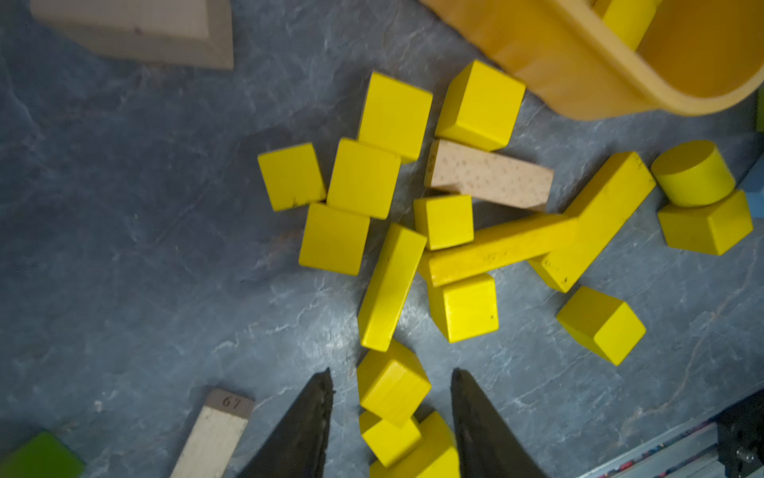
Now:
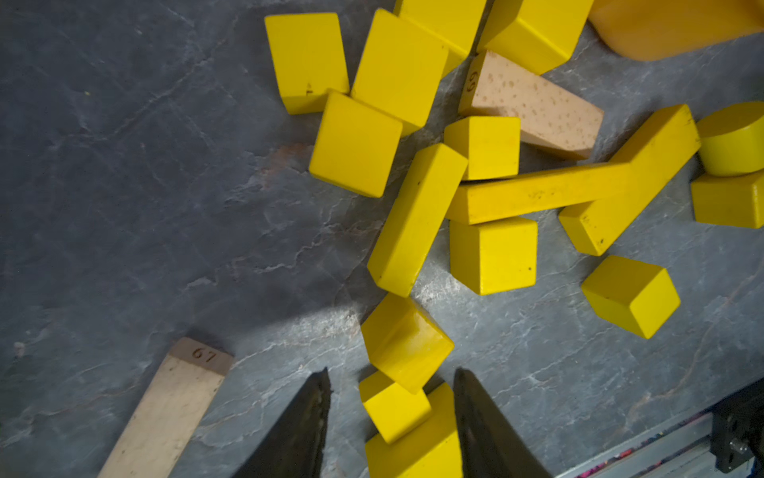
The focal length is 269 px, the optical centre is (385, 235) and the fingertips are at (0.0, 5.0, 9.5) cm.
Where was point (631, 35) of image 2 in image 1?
[568, 108]
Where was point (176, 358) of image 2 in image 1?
[210, 408]
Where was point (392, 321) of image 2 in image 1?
[378, 368]
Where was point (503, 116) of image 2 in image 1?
[457, 193]
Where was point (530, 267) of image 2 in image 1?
[492, 316]
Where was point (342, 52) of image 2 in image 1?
[317, 170]
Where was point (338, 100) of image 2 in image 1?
[316, 209]
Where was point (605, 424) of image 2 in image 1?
[597, 439]
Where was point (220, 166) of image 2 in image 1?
[234, 255]
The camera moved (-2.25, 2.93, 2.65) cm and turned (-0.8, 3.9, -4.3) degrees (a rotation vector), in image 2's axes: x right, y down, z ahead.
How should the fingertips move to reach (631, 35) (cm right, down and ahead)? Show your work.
In image 1: (568, 108)
Lens distortion: small
With the camera's turn undone = (568, 108) rotated by (0.8, -3.9, 4.3) degrees = (552, 122)
Disparity in y = 122 - 35 = 87 px
Pixels from centre = 122 - 235 = -113 px
Depth = (focal length * move down - pixels from centre * move ahead) / disparity = (269 * 2.93 - (-113) * 2.65) / 87 = (788.17 - (-299.45)) / 87 = 1087.62 / 87 = 12.5 cm
Right of the camera: about 11.5 cm
Down from the camera: about -8.7 cm
From the fingertips = (right, down, depth) - fingertips = (11.5, -8.7, 12.5) - (0.0, 5.0, 9.5) = (11.5, -13.7, 3.0) cm
Is that point where the fingertips would close? no
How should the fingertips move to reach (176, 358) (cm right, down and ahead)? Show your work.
In image 1: (210, 408)
Lens distortion: small, but non-square pixels can throw off triangulation
Estimated depth: about 11.1 cm
Right of the camera: about -8.7 cm
Down from the camera: about 4.8 cm
From the fingertips = (right, down, depth) - fingertips = (-8.7, 4.8, 11.1) - (0.0, 5.0, 9.5) = (-8.7, -0.2, 1.6) cm
Is that point where the fingertips would close? no
